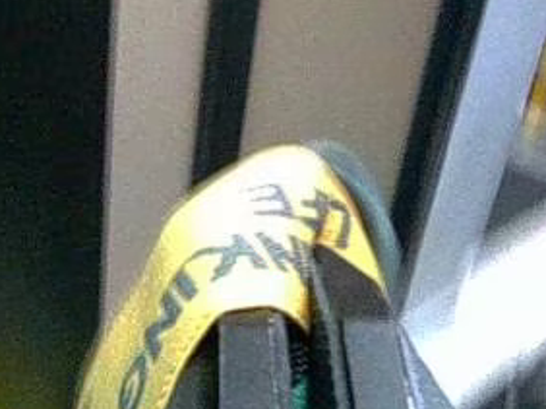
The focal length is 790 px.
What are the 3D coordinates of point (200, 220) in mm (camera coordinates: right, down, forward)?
(-10, 2, 105)

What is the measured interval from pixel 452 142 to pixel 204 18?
42.9 centimetres

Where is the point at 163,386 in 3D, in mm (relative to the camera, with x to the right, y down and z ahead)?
(-12, 20, 85)

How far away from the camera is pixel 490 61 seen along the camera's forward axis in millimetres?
1001

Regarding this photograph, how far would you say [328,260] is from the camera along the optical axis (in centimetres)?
9.8

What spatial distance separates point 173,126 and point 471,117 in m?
0.44

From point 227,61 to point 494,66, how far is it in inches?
16.03

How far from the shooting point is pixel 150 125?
0.74 metres

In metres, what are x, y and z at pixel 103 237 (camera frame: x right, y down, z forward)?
(-0.074, 0.015, 0.334)

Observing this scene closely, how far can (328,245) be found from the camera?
0.339 feet

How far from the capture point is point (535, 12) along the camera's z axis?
1.03 meters

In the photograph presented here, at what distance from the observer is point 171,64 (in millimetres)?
729

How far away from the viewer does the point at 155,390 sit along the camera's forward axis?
8.6 cm

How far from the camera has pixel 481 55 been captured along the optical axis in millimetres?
975

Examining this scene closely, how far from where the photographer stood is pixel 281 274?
0.09 meters
